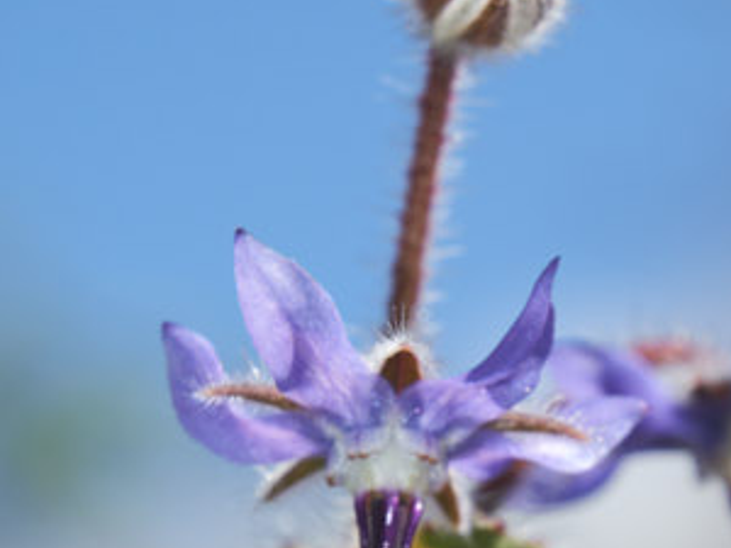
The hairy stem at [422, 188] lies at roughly 7 in from the camera.
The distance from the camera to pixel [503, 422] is 6 in.
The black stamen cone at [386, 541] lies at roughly 6 in from the camera.
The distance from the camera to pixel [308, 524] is 7 in.
